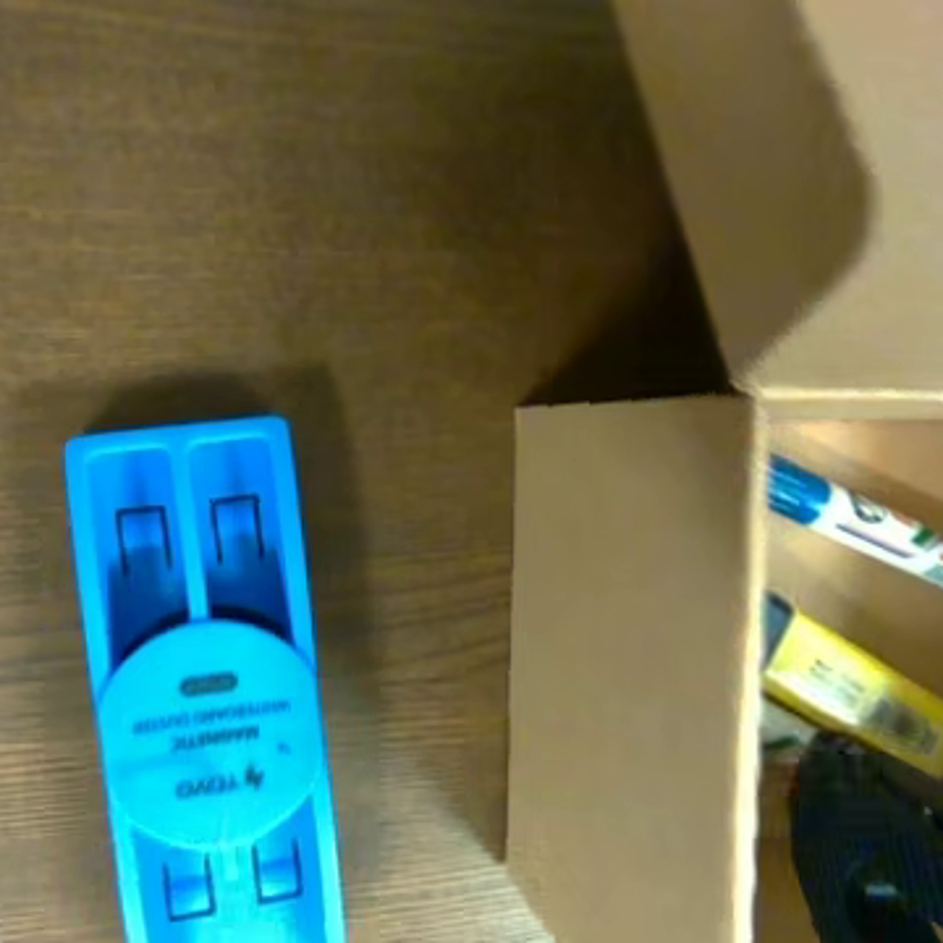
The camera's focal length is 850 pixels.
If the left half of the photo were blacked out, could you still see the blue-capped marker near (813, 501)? Yes
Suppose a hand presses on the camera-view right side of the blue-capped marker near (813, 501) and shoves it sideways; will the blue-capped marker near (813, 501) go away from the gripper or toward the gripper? Toward the gripper
